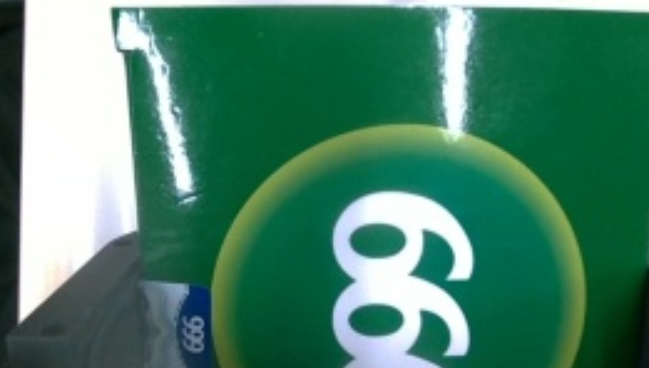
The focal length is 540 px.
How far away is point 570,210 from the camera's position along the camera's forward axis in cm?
7.4

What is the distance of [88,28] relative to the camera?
35.5cm

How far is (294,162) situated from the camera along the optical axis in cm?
7.4

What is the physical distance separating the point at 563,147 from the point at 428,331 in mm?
31

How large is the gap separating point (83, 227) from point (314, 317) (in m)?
0.281

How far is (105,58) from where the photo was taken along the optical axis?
34.7 cm

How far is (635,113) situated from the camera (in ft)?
0.235

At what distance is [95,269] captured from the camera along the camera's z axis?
0.261 ft

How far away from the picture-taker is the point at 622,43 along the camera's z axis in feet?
0.230

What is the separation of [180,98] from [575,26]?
5.2 centimetres

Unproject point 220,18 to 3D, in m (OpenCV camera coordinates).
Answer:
(-0.013, -0.021, 0.072)

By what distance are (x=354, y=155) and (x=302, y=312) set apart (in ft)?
0.076

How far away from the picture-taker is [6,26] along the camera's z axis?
469 millimetres

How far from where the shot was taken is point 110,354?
0.229ft

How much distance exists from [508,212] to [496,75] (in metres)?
0.018

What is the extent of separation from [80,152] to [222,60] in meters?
0.290

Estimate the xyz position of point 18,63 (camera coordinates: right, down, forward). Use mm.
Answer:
(-232, -91, 421)

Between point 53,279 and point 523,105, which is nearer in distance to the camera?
point 523,105

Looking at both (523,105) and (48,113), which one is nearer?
(523,105)

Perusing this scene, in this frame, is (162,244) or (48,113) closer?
(162,244)

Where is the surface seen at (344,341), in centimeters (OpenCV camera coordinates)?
(0.3, 2.3, 7.6)
